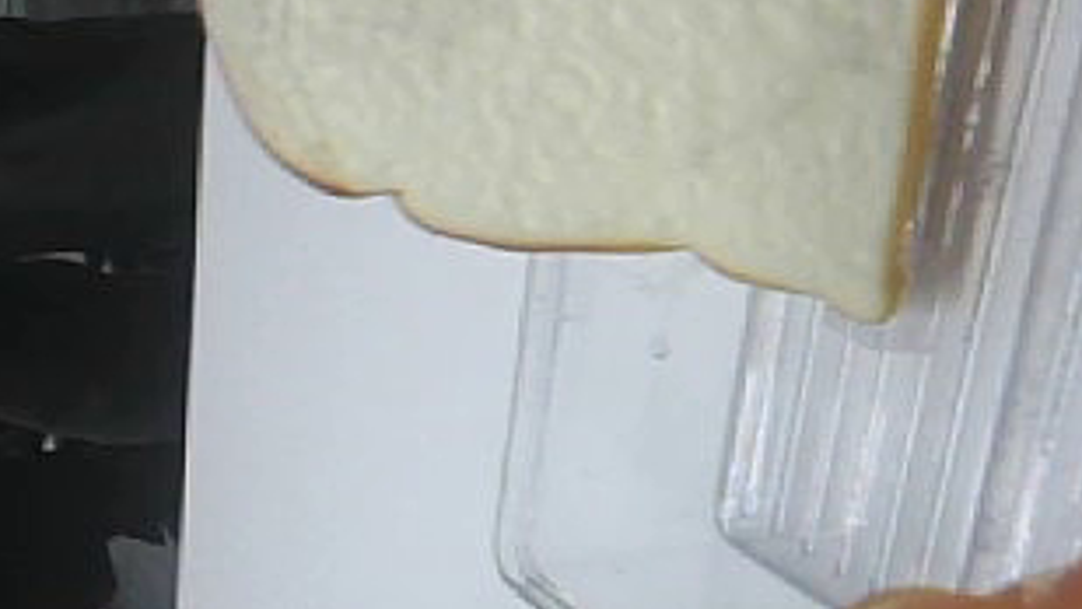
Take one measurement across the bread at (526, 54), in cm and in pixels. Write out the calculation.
Actual size ≈ 12.4 cm
Opposite edges: (218, 54), (936, 54)
Size in pixels = 936 - 218 = 718 px
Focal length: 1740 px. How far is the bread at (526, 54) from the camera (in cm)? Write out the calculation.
Depth = focal length · actual size / size in pixels = 1740 · 12.4 / 718 = 30.1 cm
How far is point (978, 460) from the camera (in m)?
0.31
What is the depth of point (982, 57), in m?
0.29
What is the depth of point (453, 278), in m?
0.47
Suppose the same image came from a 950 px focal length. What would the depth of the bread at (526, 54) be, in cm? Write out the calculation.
Depth = focal length · actual size / size in pixels = 950 · 12.4 / 718 = 16.4 cm
